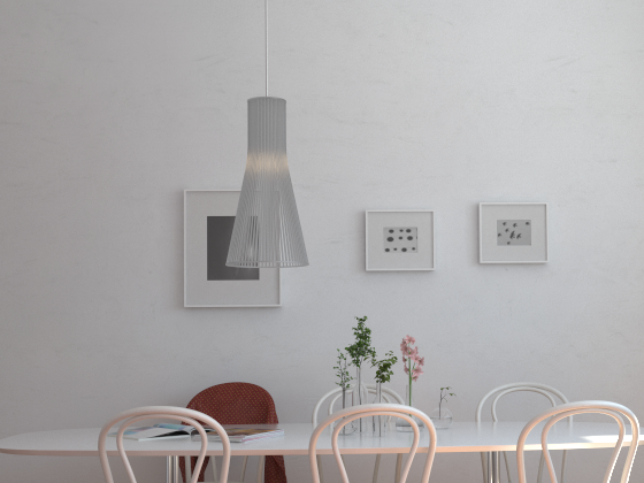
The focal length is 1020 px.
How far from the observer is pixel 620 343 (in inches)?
178

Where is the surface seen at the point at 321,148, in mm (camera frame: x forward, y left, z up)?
(4649, 0, 416)

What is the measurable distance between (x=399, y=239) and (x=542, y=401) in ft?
3.19

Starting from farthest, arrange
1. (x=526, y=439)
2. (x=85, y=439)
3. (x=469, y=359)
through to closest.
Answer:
(x=469, y=359), (x=85, y=439), (x=526, y=439)

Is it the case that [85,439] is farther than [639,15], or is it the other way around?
[639,15]

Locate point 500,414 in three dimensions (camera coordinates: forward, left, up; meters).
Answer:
(4.51, -0.80, -0.78)

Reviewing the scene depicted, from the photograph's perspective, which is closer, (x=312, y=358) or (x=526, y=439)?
(x=526, y=439)

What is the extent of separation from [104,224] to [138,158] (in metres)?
0.34

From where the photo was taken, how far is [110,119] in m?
4.69

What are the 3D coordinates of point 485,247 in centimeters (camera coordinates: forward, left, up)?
(453, -73, -3)

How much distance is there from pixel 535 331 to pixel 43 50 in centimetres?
255

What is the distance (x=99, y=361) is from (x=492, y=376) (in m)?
1.76

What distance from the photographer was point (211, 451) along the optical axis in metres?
3.15

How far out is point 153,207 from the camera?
465cm

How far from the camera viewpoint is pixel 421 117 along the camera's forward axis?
15.2ft

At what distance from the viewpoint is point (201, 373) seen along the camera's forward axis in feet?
15.0

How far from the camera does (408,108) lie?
4.65 metres

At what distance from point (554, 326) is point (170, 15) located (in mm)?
2231

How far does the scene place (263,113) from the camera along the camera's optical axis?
3606 millimetres

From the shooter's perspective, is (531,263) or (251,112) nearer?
(251,112)

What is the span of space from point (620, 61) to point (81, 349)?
276 cm

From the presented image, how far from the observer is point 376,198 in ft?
15.2

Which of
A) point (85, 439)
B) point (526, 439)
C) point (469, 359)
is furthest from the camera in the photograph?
point (469, 359)
